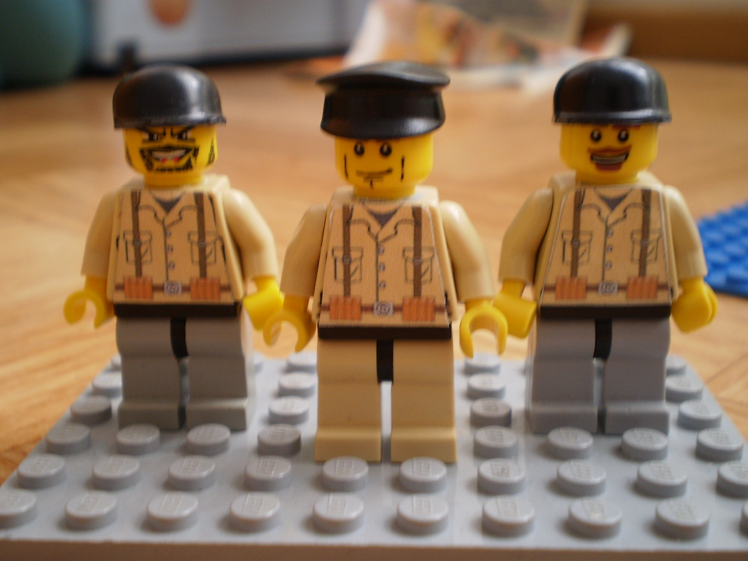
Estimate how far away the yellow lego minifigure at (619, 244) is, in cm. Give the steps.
Opposite edges: (579, 64), (667, 431)
Physical size ≈ 4.2 cm
Size in the image = sqrt((667 - 579)^2 + (431 - 64)^2) = 377 px
Focal length ≈ 910 px
Depth = focal length * physical size / size in the image = 910 * 4.2 / 377 = 10.1 cm
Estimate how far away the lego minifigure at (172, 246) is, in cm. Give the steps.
Opposite edges: (203, 73), (119, 426)
Physical size ≈ 4.2 cm
Size in the image = sqrt((203 - 119)^2 + (426 - 73)^2) = 363 px
Depth = focal length * physical size / size in the image = 910 * 4.2 / 363 = 10.5 cm
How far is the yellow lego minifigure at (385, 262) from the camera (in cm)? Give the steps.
Opposite edges: (387, 62), (380, 460)
Physical size ≈ 4.2 cm
Size in the image = sqrt((387 - 380)^2 + (460 - 62)^2) = 398 px
Depth = focal length * physical size / size in the image = 910 * 4.2 / 398 = 9.6 cm
